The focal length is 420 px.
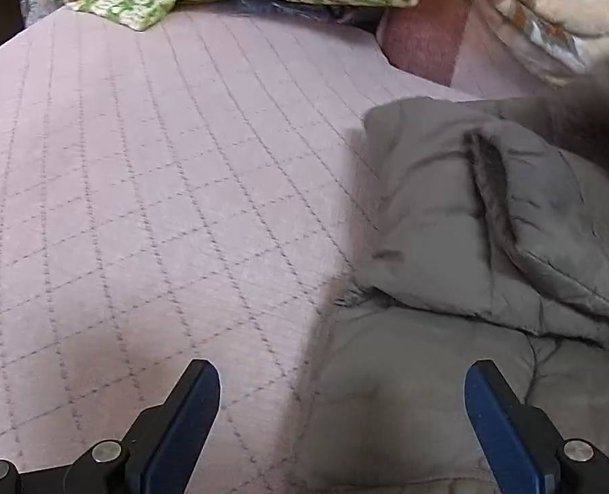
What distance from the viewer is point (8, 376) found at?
16.7 centimetres

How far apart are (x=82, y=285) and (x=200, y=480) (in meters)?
0.125

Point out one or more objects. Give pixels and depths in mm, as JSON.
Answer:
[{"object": "bed", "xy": [75, 209], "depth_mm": 249}]

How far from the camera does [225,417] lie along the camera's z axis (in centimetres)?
17.7

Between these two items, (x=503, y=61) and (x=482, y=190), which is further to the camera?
(x=503, y=61)

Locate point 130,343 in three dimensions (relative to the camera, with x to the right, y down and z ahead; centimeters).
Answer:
(-8.8, 4.8, 19.4)

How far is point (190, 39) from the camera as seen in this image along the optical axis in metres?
0.426

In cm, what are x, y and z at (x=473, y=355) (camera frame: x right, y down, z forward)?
(7.7, 5.0, 17.7)

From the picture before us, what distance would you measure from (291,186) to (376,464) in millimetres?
198

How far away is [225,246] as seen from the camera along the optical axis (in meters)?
0.244

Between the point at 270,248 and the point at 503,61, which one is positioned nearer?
the point at 270,248

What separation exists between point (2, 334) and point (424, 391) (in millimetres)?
217

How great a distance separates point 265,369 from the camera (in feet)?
0.646

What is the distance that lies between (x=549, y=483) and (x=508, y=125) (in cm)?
22.3

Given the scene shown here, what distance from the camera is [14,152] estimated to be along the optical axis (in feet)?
0.929

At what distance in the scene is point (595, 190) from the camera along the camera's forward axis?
21.9cm

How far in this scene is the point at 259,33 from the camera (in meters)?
0.446

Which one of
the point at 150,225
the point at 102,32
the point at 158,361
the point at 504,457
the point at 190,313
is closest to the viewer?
the point at 504,457
